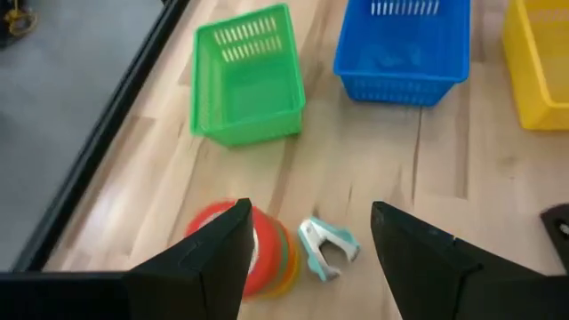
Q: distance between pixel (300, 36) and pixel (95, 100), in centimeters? 138 cm
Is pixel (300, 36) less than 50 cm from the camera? yes
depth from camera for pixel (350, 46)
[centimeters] 30 cm
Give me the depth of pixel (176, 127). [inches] 14 in
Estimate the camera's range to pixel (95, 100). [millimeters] 1373 mm
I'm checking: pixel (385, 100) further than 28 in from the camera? no
